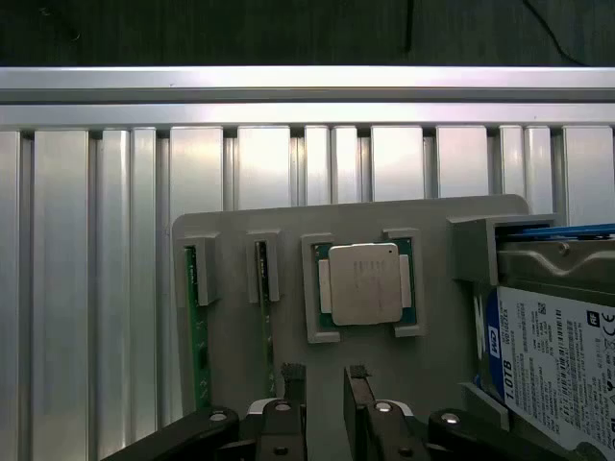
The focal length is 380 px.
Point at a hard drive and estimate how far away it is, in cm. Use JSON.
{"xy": [557, 354], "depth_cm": 14.4}
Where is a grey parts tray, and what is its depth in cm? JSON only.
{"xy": [431, 365], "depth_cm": 21.5}
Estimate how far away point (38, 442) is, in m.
0.215
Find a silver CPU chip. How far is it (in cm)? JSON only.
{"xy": [360, 283], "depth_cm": 20.1}
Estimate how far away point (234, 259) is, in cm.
21.3
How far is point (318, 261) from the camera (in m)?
0.204
